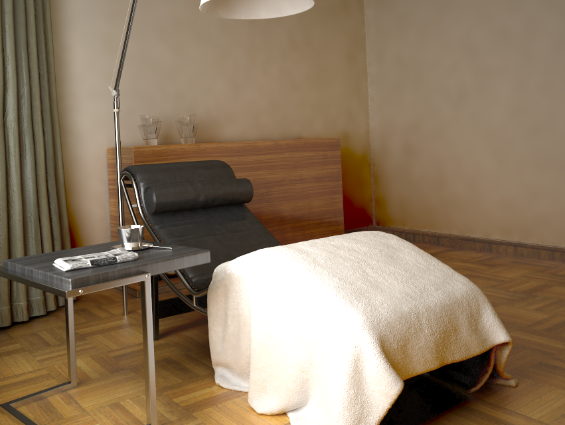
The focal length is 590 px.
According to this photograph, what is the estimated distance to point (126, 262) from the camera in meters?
1.89

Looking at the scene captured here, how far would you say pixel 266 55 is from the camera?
14.7ft

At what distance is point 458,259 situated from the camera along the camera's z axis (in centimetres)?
424

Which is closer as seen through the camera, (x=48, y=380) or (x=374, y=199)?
(x=48, y=380)

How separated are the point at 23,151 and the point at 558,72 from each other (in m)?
3.36

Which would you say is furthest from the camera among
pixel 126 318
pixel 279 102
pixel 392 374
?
pixel 279 102

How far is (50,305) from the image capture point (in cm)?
324

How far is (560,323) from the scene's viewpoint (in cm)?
278

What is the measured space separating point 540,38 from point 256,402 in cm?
320

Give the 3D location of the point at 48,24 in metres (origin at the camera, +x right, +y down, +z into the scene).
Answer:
(-1.35, -1.08, 3.26)

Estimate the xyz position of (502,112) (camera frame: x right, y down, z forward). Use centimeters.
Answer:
(158, -72, 422)

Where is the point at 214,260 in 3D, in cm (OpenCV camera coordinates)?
(-30, 21, 264)

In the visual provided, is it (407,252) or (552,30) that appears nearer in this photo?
(407,252)

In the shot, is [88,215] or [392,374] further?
[88,215]

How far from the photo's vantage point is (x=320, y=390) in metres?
1.88

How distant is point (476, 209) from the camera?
4498 millimetres

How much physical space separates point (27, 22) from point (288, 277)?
7.21ft

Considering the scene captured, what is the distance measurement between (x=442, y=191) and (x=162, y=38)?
8.09ft

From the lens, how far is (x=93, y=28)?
3.64 metres

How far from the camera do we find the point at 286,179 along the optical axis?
4.14 metres

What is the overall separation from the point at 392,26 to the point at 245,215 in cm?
271

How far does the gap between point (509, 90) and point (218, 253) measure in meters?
2.61

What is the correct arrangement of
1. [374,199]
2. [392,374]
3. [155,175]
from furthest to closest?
[374,199] > [155,175] > [392,374]
